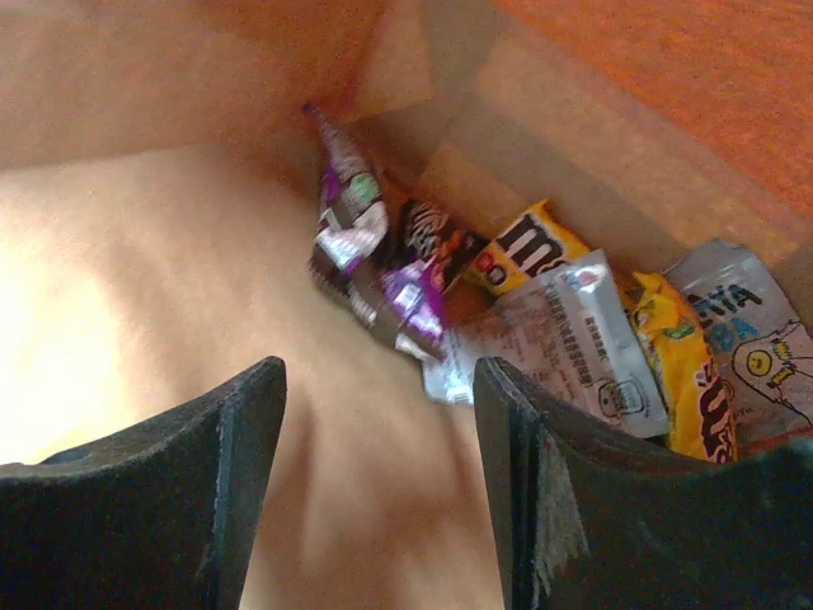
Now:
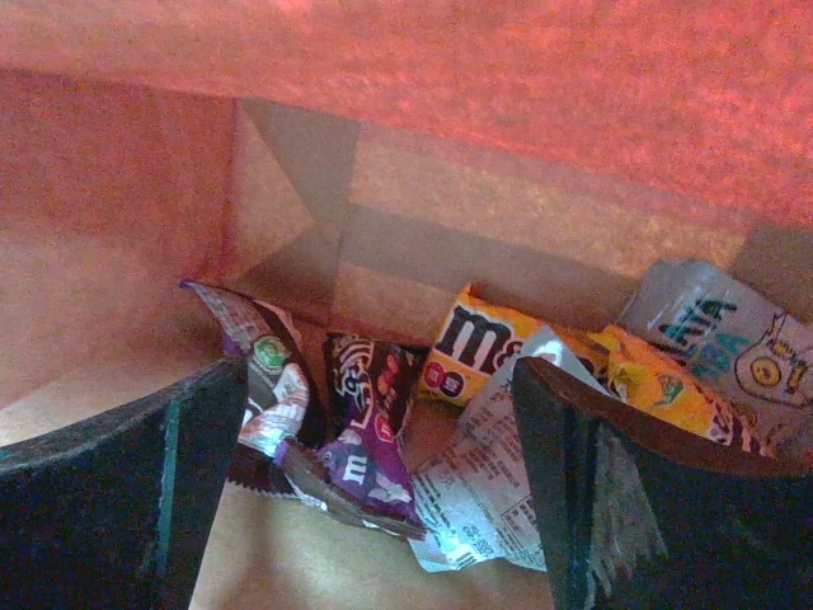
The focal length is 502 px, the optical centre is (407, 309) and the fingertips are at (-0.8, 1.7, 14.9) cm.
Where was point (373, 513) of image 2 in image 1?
[408, 333]
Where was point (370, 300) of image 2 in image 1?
[455, 182]
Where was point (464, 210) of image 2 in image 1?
[569, 133]
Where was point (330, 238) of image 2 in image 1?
[442, 116]
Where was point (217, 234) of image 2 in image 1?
[347, 75]
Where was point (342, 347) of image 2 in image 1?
[419, 210]
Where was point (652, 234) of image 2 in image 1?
[721, 214]
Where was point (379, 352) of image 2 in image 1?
[449, 224]
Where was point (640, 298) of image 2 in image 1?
[685, 264]
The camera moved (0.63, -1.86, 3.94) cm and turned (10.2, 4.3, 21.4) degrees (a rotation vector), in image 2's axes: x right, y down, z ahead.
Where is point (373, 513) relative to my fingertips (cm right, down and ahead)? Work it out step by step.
Match in image 1: (408, 333)
Lens distortion: small
With the camera's turn undone = (408, 333) rotated by (-10.2, -4.3, -21.4) degrees = (396, 427)
Shift in y = 427 − 513 = -86 px
Pixels from centre = 427 − 309 = 118 px
Depth = (focal length × move down − pixels from centre × move ahead) / shift = (502 × (-1.86) − 118 × 3.94) / (-86) = (-933.72 − 464.92) / (-86) = -1398.64 / (-86) = 16.3 cm
Right of the camera = (x − centre x) × depth / focal length = (373 − 407) × 16.3 / 502 = -1.1 cm
Down from the camera = (y − centre y) × depth / focal length = (513 − 309) × 16.3 / 502 = 6.6 cm
Offset = (right, down, depth) − fingertips = (-1.1, 6.6, 16.3) − (-0.8, 1.7, 14.9) = (-0.3, 4.9, 1.4) cm
Between the fingers? no
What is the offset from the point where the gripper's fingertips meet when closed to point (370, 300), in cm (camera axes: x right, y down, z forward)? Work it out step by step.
Match in image 1: (455, 182)
Lens distortion: small
With the camera's turn undone = (455, 182) rotated by (-10.2, -4.3, -21.4) degrees = (385, 271)
Shift in y = 271 − 300 = -29 px
Pixels from centre = 271 − 309 = -38 px
Depth = (focal length × move down − pixels from centre × move ahead) / shift = (502 × (-1.86) − (-38) × 3.94) / (-29) = (-933.72 − (-149.72)) / (-29) = -784 / (-29) = 27.0 cm
Right of the camera = (x − centre x) × depth / focal length = (370 − 407) × 27.0 / 502 = -2.0 cm
Down from the camera = (y − centre y) × depth / focal length = (300 − 309) × 27.0 / 502 = -0.5 cm
Offset = (right, down, depth) − fingertips = (-2.0, -0.5, 27.0) − (-0.8, 1.7, 14.9) = (-1.2, -2.2, 12.1) cm
Between the fingers? no
